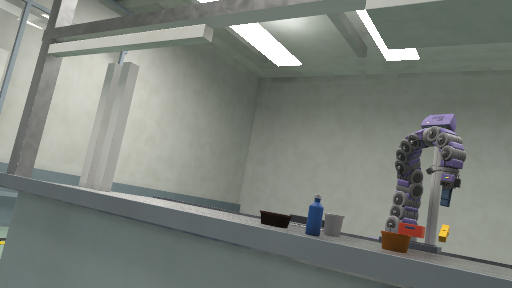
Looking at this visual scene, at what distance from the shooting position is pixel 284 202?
10.656 meters

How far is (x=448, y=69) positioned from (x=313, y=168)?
13.050 ft

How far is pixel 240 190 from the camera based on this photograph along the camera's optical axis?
37.529 feet

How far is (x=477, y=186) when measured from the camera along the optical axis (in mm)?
8379

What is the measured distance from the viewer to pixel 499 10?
81.9 cm

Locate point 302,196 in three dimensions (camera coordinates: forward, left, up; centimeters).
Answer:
(1042.2, -122.5, -138.3)

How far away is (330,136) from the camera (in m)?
10.391

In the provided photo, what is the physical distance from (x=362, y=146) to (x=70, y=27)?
344.85 inches

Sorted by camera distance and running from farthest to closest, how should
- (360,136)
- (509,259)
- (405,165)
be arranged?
(360,136), (509,259), (405,165)

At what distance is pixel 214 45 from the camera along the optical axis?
1004.8 centimetres

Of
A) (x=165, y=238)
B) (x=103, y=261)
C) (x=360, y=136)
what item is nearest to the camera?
(x=165, y=238)

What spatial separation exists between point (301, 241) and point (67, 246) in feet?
3.677

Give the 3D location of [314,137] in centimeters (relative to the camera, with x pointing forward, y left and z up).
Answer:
(1062.6, -157.2, 17.5)

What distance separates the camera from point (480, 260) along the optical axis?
5.676 ft

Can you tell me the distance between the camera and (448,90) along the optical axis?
911.7cm

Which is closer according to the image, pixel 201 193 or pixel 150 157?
pixel 150 157

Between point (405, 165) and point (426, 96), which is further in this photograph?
point (426, 96)

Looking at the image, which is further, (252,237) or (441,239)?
(441,239)

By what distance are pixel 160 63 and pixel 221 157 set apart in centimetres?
313.4

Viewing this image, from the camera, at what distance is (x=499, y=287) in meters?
0.751

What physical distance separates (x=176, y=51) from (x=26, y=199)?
749.3 centimetres

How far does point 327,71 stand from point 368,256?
10.026 metres

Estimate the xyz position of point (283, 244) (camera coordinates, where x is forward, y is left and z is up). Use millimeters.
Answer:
(1003, -70, -255)
